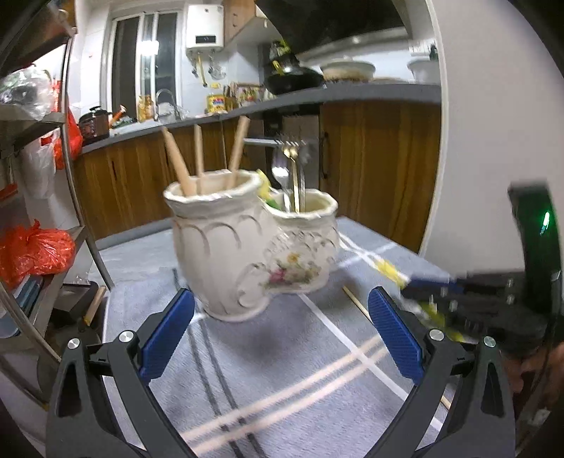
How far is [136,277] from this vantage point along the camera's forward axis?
3.332 feet

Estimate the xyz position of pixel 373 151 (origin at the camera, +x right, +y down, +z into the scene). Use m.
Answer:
(0.235, -0.202, 0.484)

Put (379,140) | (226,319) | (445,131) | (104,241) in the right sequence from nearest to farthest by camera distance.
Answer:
(226,319)
(445,131)
(379,140)
(104,241)

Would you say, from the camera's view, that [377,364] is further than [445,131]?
No

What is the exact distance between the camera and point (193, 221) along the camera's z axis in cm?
15.1

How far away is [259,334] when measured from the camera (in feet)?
0.627

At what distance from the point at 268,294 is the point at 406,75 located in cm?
113.5

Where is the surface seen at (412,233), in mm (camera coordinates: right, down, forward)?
(317, 3, 448)

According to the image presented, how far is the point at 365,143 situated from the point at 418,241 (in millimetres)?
279

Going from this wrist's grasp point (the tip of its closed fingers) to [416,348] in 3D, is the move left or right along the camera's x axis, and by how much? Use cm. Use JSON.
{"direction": "right", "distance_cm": 5.0}

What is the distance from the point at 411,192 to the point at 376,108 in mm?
219

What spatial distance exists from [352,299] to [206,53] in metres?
2.288

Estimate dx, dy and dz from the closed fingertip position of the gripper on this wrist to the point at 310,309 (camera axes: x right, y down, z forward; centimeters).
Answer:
(3.2, 4.7, 8.7)

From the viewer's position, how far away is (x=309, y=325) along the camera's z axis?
19.9 cm

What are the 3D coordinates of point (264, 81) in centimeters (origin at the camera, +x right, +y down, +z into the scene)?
(-8.2, -84.4, 101.2)

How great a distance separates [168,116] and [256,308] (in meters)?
1.946

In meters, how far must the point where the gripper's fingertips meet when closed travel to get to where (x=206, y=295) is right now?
0.081

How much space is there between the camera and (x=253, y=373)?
0.152 m

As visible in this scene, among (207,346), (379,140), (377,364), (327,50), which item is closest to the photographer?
(377,364)

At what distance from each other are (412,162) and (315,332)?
414 millimetres

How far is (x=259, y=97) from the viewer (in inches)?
63.98

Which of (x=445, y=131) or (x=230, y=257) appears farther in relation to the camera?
(x=445, y=131)

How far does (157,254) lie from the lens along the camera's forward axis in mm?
1229

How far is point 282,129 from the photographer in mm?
800

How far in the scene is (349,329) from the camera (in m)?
0.189

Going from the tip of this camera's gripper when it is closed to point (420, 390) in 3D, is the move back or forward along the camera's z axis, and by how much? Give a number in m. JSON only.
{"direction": "back", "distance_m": 0.092}

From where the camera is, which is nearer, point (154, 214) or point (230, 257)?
point (230, 257)
